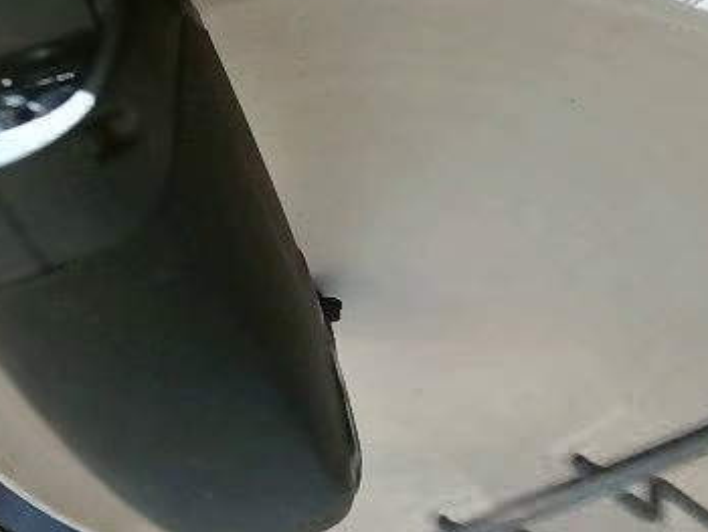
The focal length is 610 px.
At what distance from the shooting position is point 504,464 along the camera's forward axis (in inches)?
7.71

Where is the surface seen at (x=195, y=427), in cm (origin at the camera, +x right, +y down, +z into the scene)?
(-2.0, 2.0, 7.5)

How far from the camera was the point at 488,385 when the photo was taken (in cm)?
18.8

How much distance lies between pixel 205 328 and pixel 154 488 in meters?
0.029

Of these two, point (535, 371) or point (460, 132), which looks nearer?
point (460, 132)

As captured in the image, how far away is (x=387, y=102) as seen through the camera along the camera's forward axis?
11.7 cm

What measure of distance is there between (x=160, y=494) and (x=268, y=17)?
0.067m

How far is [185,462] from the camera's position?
7.8 centimetres

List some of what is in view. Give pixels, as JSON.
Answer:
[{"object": "plate", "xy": [573, 249]}]

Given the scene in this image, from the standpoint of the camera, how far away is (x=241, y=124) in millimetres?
64

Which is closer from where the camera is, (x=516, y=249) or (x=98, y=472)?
(x=98, y=472)

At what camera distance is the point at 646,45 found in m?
0.096

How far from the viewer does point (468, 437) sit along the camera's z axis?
0.195 meters

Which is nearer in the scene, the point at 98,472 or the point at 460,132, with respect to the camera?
the point at 98,472

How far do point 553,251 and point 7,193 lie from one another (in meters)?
0.132

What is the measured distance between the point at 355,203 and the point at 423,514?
0.113 meters

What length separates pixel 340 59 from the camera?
0.331ft

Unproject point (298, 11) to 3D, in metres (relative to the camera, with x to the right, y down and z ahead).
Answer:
(-0.008, -0.036, 0.084)
